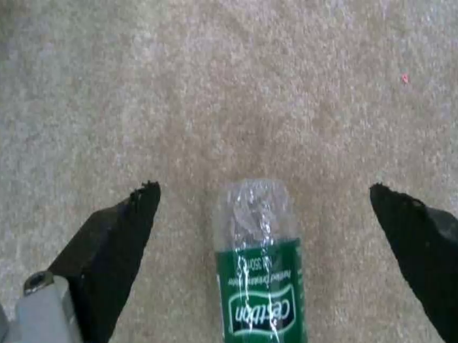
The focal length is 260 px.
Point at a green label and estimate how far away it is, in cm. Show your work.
Pixel: (261, 282)
Edge pixels: (221, 305), (304, 298)
Span in the image = √((304 − 221)² + (305 − 298)²) = 83 px
Actual span ≈ 5.4 cm
Depth = focal length × actual span / span in the image = 260 × 5.4 / 83 = 16.9 cm
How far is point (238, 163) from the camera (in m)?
0.24
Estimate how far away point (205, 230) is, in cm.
22.5
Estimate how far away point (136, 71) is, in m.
0.24
